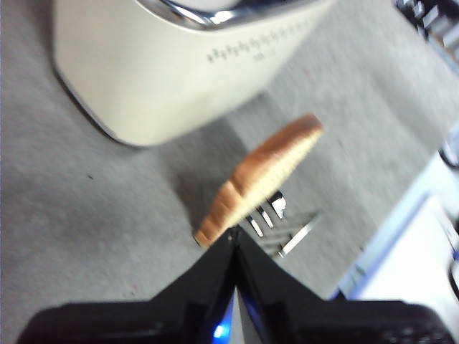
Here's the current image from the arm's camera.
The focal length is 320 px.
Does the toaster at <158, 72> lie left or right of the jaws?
left
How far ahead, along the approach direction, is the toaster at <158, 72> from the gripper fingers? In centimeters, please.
13.7 cm forward.
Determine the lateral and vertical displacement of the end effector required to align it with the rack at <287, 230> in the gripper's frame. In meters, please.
Move 0.060 m right and 0.126 m down.
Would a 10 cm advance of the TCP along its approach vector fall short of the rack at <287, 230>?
yes
